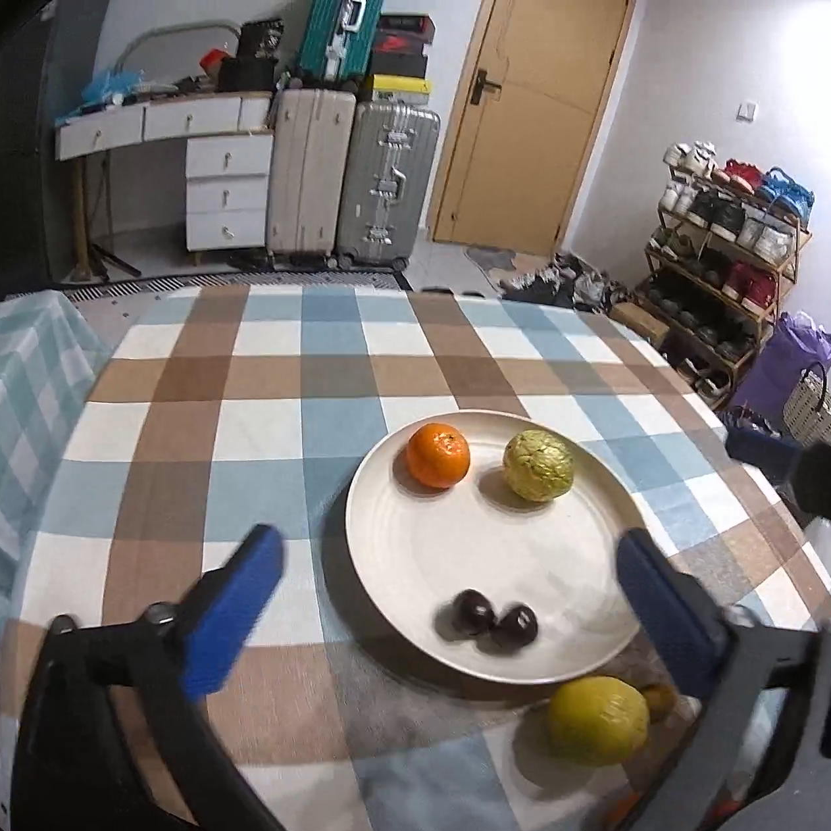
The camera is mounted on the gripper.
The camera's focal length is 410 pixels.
Pushing the orange at pixel (435,453) to the shoe rack at pixel (783,274) moves it, in depth from the camera, farther
In the photo, the shoe rack at pixel (783,274) appears, relative to the orange at pixel (435,453), more to the right.
the shoe rack at pixel (783,274) is the destination; in depth from the camera, the cream plate at pixel (421,545) goes farther
In image terms, the vertical direction the cream plate at pixel (421,545) must move to reach the shoe rack at pixel (783,274) is up.
From the camera's view, relative to the shoe rack at pixel (783,274), the cream plate at pixel (421,545) is on the left.
The vertical direction in the picture that takes the orange at pixel (435,453) to the shoe rack at pixel (783,274) is up.
